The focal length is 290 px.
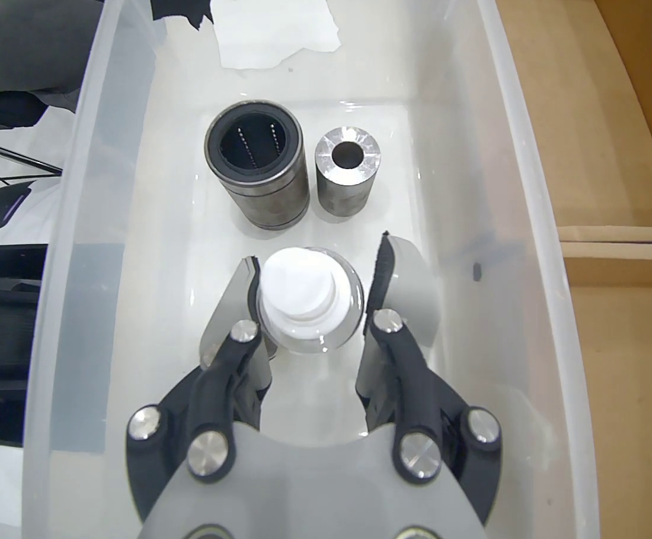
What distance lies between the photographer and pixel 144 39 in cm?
15.5

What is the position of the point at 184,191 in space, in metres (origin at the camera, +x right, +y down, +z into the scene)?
(-0.108, -0.059, 0.212)

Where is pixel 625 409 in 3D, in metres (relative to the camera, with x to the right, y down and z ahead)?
(0.207, 0.097, 0.178)

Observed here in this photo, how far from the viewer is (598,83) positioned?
223 millimetres

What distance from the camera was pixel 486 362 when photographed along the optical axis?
0.14 meters

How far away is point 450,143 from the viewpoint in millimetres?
168

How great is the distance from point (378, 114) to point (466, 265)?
0.15m

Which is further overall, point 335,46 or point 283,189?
point 335,46

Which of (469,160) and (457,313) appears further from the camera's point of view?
(457,313)

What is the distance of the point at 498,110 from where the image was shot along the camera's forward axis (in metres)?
0.12

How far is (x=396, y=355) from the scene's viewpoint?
0.08m

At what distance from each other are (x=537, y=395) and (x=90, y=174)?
7.99 inches

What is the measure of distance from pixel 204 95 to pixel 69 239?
0.16m

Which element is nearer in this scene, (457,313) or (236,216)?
(457,313)

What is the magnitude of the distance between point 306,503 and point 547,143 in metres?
0.28

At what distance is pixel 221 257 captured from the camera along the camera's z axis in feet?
0.67

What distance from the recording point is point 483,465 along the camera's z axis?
0.06 meters
